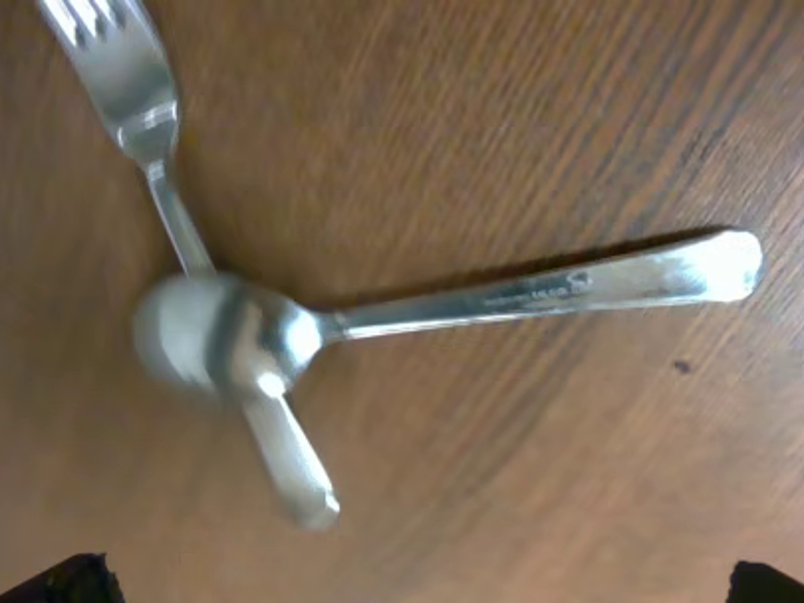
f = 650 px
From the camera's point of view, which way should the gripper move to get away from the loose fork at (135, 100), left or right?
Right
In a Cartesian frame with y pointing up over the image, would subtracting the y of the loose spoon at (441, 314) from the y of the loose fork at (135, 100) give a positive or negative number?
Positive
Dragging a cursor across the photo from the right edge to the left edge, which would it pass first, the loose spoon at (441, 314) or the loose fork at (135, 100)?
The loose spoon
